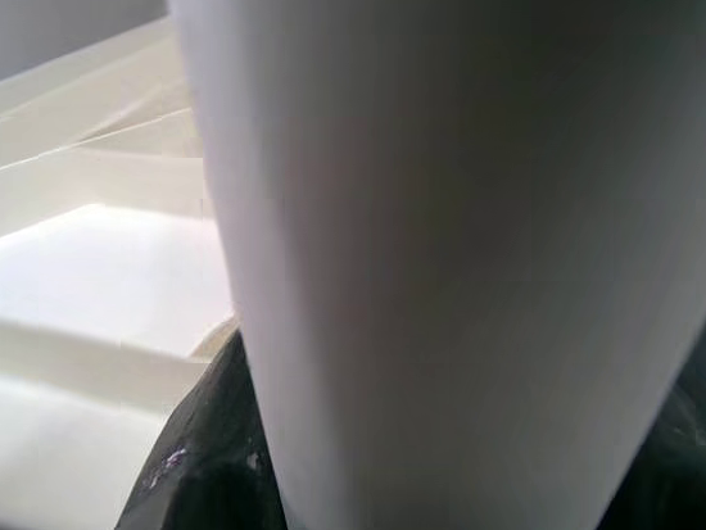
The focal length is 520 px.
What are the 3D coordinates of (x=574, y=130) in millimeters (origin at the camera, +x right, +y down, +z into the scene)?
(18, -11, 41)

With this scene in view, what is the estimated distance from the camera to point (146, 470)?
2.47 inches

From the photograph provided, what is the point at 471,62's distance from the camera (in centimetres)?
3.8

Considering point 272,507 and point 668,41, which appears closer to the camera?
point 668,41

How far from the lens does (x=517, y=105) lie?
3.9 cm

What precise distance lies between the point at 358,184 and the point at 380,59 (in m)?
0.01

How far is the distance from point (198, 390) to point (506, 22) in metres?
0.06

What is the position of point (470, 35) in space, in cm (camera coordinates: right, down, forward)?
(0.9, -1.7, 3.7)

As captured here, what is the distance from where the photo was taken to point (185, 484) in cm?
5.8

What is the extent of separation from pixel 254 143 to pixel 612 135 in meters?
0.03

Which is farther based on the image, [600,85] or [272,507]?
[272,507]

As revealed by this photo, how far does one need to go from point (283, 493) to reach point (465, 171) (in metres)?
0.04

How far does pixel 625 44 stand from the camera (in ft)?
0.12

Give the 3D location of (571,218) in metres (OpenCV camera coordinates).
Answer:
(0.019, -0.004, 0.045)

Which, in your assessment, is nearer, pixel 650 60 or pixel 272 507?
pixel 650 60

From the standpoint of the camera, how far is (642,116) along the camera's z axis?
1.62 inches

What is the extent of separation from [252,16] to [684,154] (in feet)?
0.13

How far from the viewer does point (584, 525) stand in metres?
0.06

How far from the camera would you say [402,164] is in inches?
1.67

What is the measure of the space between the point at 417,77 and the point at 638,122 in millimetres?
19

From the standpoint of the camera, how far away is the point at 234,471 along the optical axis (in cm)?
5.9
